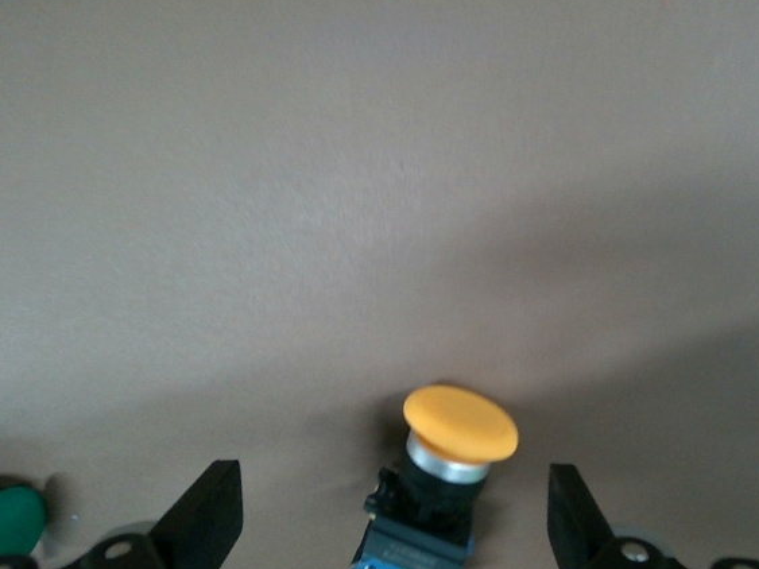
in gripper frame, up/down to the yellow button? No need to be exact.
up 16 mm
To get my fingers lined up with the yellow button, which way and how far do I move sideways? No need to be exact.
right 17 mm
